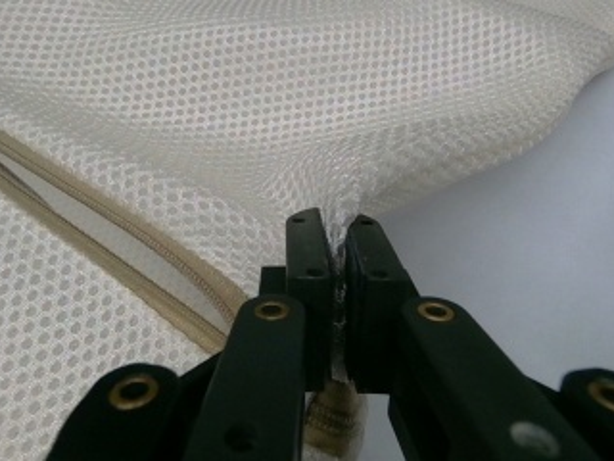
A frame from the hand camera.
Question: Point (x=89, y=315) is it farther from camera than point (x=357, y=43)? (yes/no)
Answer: No.

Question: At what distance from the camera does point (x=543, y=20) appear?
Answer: Around 0.176 m.

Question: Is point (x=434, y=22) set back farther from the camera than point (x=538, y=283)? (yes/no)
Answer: Yes.

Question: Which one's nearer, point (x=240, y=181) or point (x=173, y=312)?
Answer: Point (x=173, y=312).

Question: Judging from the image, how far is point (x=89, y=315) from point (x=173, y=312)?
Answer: Around 0.027 m.

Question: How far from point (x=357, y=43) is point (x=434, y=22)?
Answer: Around 0.034 m.

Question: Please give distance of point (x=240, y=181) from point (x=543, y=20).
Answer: Around 0.143 m.

